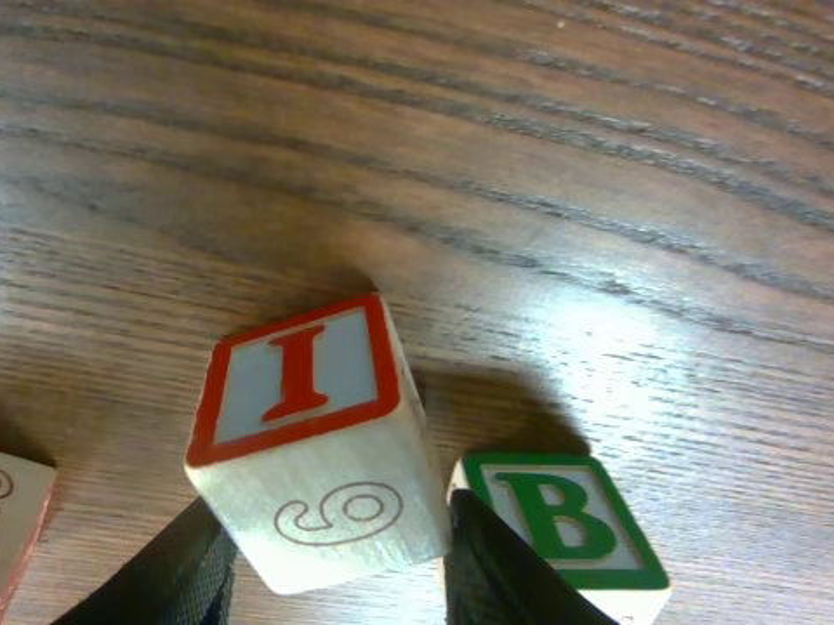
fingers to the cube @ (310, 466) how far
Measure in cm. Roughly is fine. Approx. 3 centimeters
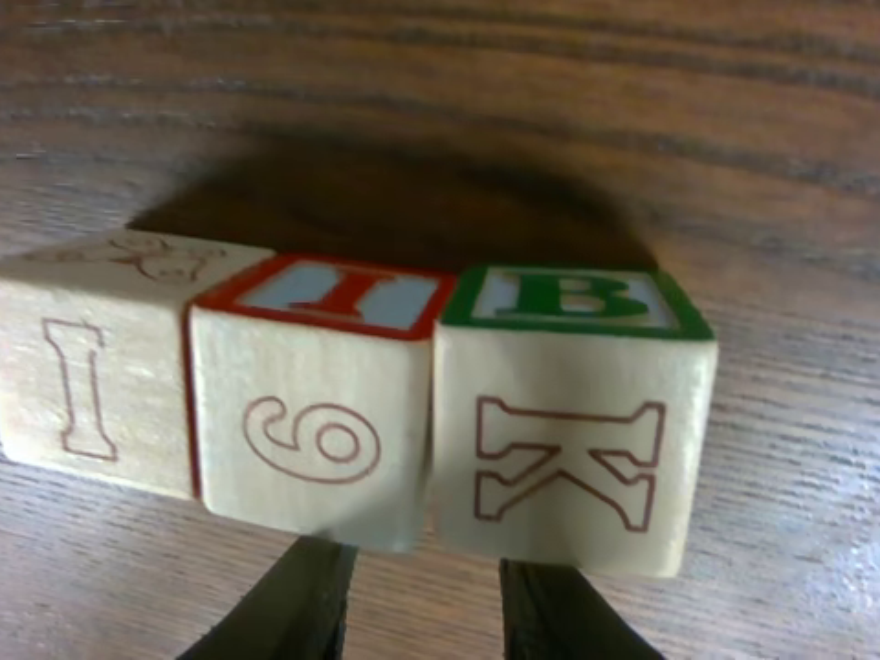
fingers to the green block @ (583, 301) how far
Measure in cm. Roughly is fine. Approx. 5 centimeters
